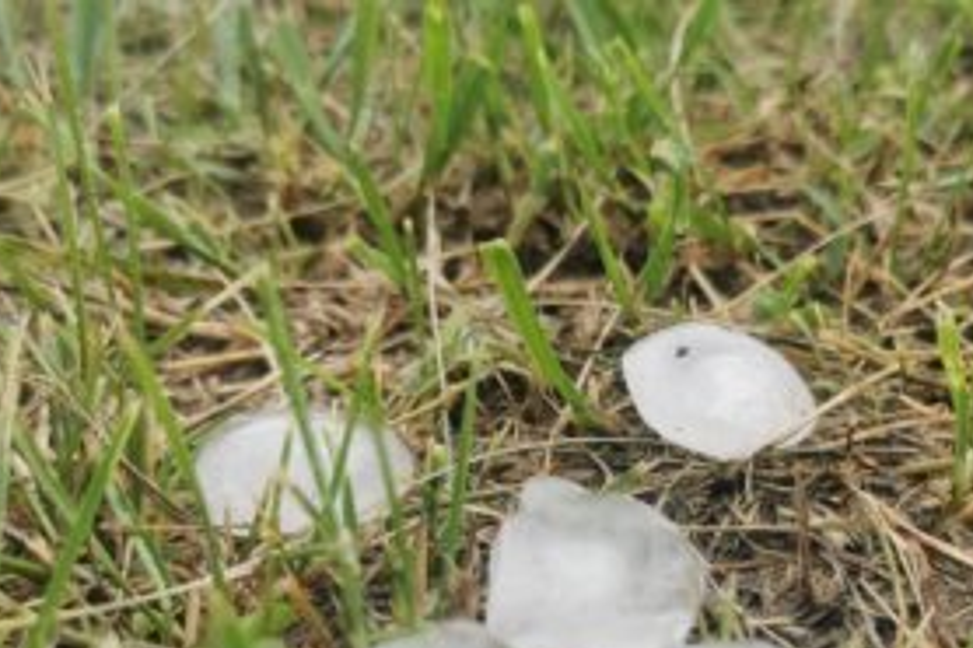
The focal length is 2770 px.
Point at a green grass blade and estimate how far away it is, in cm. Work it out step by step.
Pixel: (533, 331)
Edge pixels: (488, 243), (586, 425)
Apparent size = √((586 - 488)² + (425 - 243)²) = 207 px
Physical size ≈ 2.2 cm
Distance = focal length × physical size / apparent size = 2770 × 2.2 / 207 = 29.4 cm
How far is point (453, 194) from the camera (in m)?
0.34
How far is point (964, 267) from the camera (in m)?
0.33
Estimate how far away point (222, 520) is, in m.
0.28
